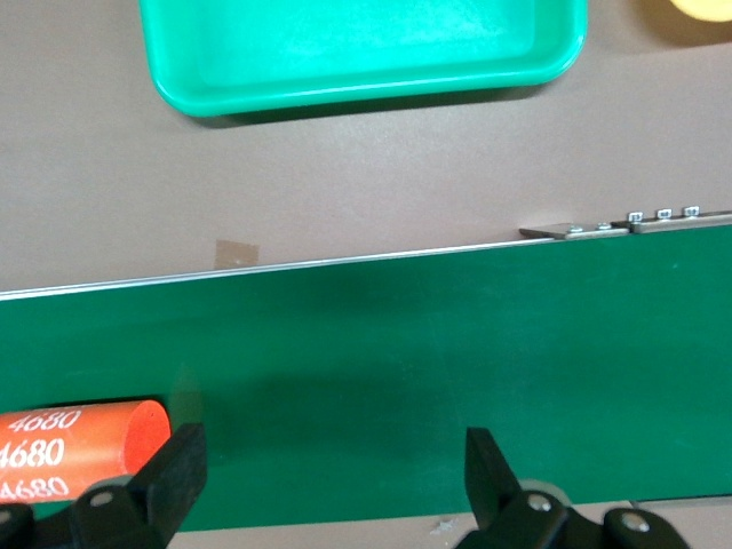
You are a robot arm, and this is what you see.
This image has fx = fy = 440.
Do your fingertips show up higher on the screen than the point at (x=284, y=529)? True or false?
true

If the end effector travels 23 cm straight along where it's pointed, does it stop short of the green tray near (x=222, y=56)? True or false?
false

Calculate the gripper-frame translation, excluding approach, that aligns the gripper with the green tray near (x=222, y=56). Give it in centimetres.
left: 8.1 cm, then up: 18.4 cm

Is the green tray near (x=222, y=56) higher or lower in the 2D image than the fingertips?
higher

